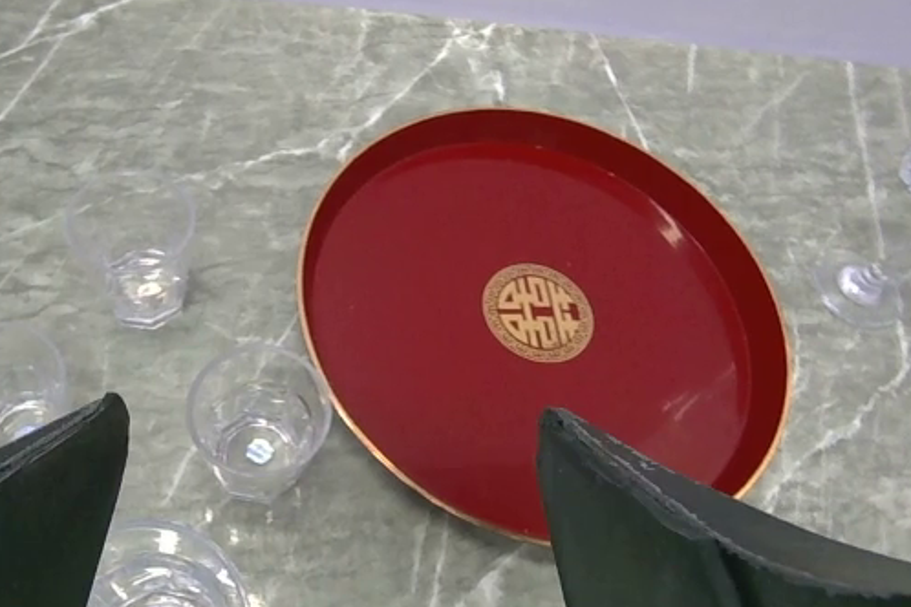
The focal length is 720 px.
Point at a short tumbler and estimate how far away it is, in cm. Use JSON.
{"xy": [257, 408], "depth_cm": 39.4}
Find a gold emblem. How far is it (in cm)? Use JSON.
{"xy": [536, 311], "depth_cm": 44.6}
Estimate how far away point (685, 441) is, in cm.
41.5
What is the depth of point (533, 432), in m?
0.406
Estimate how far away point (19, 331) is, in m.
0.396
